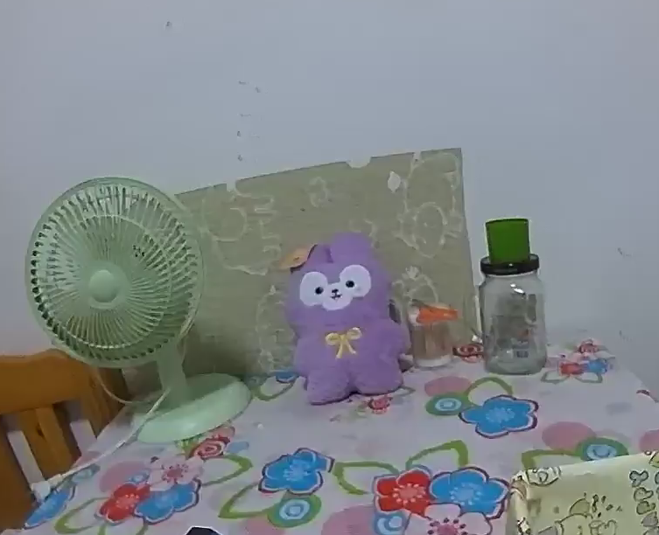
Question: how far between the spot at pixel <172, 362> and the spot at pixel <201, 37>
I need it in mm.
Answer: Looks like 453 millimetres.

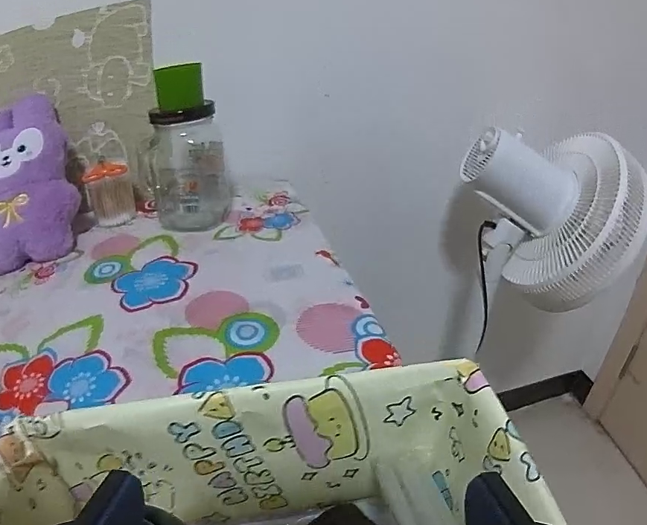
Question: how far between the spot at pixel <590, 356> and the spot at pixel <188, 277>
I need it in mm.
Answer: Looks like 1163 millimetres.

